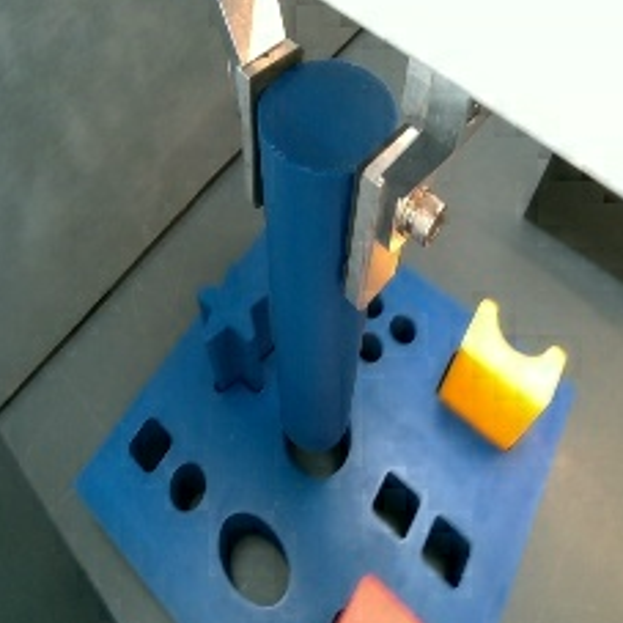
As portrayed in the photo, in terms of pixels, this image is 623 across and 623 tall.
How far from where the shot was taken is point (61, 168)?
34.0 centimetres

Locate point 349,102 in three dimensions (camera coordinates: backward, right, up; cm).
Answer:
(-13.2, 1.2, 4.8)

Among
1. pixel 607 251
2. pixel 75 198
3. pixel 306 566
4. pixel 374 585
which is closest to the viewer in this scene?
pixel 374 585

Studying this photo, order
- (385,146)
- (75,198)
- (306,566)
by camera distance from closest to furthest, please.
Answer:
(385,146), (306,566), (75,198)

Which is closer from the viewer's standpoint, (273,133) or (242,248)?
(273,133)

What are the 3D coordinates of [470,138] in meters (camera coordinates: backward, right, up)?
(-0.457, 0.166, 0.136)

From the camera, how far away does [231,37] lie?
0.405 ft

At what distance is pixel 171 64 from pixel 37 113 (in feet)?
0.397

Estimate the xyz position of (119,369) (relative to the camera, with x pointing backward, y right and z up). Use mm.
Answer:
(-342, -157, -35)

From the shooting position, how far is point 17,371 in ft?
1.074

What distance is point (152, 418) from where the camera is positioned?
0.274m

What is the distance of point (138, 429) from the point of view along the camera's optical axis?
0.270 m

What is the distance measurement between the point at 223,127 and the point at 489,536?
349 millimetres

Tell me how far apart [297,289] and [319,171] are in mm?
42

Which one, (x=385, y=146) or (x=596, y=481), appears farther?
(x=596, y=481)

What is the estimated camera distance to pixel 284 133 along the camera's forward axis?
0.123 meters

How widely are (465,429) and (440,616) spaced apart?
0.275 ft

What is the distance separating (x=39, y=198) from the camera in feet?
1.088

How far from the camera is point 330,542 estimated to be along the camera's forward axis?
0.245 m

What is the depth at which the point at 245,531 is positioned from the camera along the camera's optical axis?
0.944 ft

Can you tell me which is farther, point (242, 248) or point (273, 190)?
point (242, 248)

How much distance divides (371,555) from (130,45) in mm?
361

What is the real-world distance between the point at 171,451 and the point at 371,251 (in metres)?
0.193
